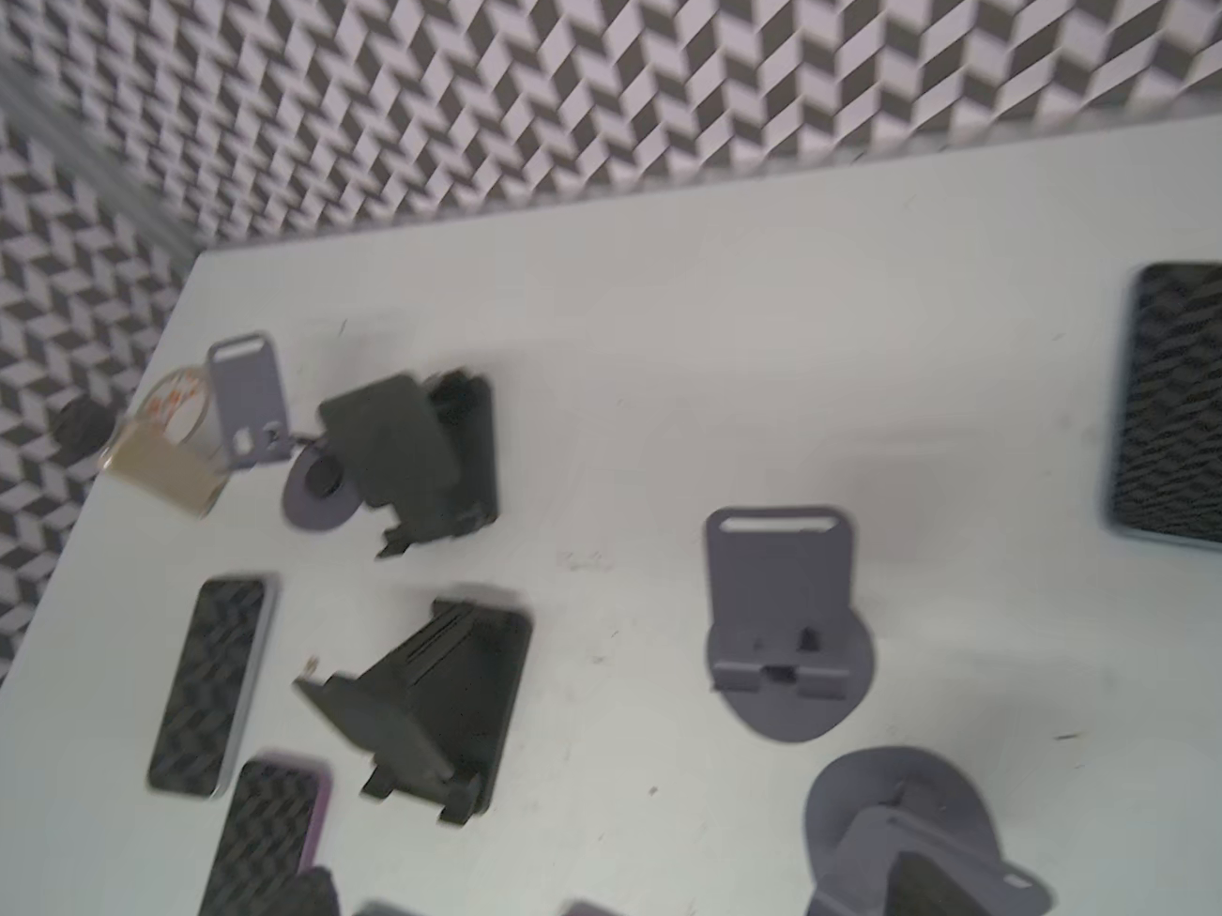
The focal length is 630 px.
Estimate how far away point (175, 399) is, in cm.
57.1
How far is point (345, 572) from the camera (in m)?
0.452
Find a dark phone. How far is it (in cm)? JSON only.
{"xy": [1216, 354], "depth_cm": 31.3}
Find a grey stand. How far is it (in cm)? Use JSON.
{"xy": [791, 651], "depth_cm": 27.3}
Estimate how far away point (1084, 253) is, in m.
0.361
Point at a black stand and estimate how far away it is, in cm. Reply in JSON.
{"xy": [409, 436], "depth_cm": 36.9}
